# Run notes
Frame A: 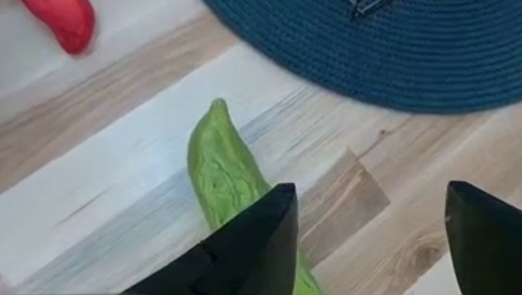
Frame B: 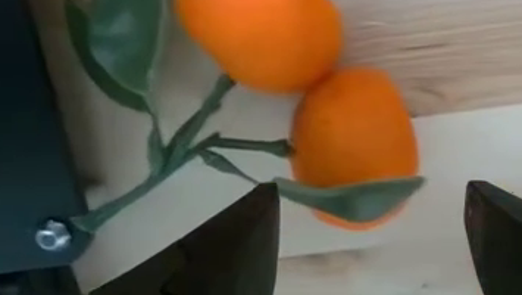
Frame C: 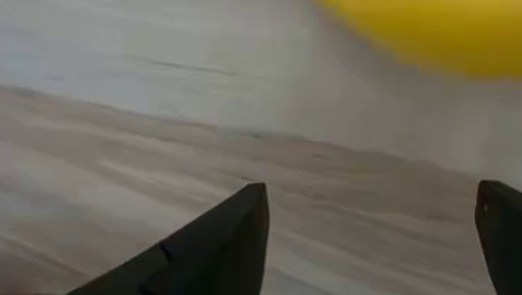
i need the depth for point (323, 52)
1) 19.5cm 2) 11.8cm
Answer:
2
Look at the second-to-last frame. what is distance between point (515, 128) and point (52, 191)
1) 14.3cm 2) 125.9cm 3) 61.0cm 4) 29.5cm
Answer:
1
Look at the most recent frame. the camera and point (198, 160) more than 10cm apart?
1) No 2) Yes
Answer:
2
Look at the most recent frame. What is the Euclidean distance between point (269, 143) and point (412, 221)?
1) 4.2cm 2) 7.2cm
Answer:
1
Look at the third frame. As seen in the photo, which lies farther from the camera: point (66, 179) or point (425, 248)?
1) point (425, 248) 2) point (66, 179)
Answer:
2
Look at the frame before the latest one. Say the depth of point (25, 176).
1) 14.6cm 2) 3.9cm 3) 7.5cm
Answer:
1
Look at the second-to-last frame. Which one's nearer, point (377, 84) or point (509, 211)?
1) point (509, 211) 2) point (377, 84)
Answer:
1
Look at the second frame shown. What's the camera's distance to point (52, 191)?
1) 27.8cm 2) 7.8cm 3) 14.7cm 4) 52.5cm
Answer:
3
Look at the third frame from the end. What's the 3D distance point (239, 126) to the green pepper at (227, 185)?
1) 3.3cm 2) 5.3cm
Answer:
2
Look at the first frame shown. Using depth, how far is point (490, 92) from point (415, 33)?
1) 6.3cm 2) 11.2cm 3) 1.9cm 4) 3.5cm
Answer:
1
